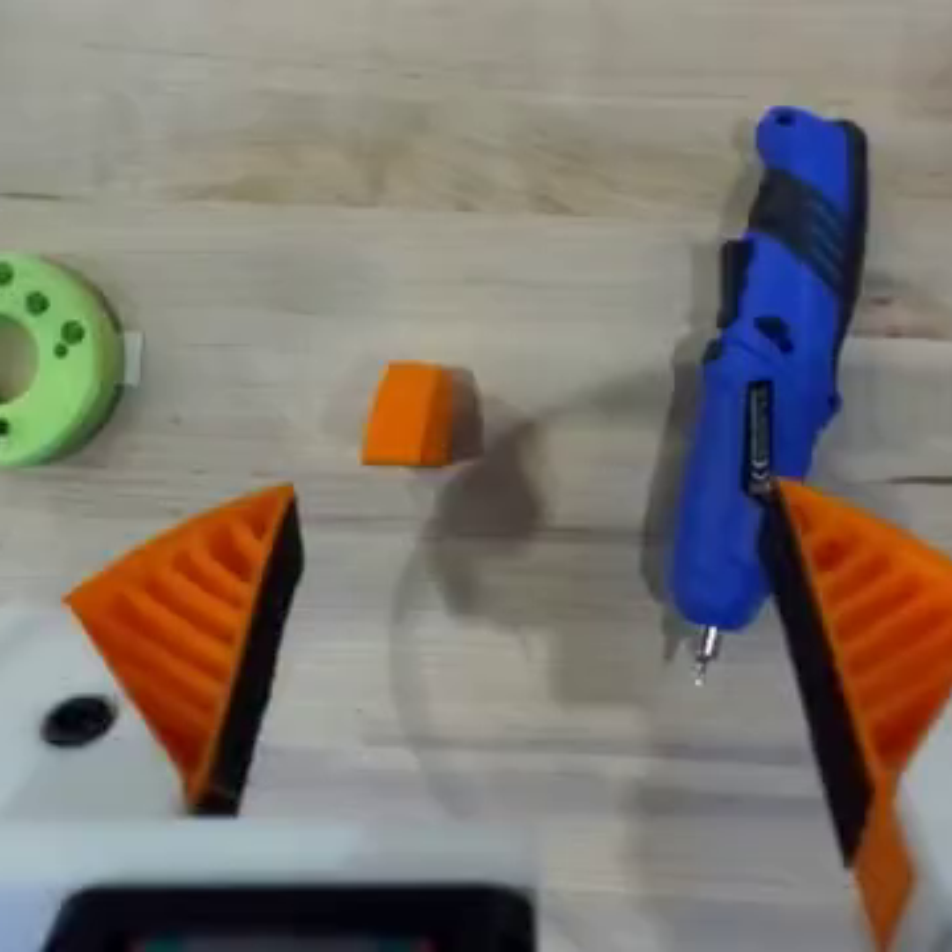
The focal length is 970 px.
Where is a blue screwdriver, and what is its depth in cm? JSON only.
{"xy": [797, 255], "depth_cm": 37.0}
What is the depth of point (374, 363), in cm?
41.1
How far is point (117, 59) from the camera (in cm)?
41.6
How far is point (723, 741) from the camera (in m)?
0.405
